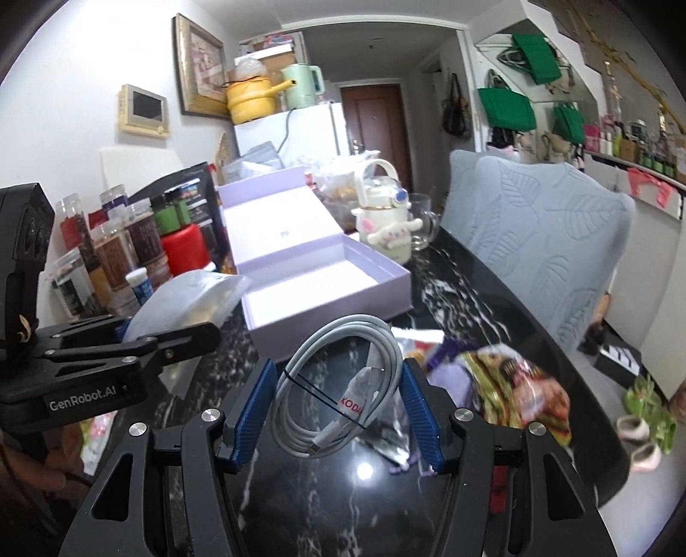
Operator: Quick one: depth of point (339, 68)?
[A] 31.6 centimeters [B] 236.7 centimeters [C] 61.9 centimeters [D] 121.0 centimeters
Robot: [B] 236.7 centimeters
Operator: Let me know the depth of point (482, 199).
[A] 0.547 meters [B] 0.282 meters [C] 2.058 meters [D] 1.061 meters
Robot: [A] 0.547 meters
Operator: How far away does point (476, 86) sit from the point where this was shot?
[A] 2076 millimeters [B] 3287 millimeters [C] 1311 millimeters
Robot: [C] 1311 millimeters
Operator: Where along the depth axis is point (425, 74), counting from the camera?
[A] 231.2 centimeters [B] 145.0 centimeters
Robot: [A] 231.2 centimeters
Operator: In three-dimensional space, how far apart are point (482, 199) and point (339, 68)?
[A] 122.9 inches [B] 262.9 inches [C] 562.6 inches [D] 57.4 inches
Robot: [A] 122.9 inches
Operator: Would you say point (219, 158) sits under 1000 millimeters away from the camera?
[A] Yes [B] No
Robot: [A] Yes
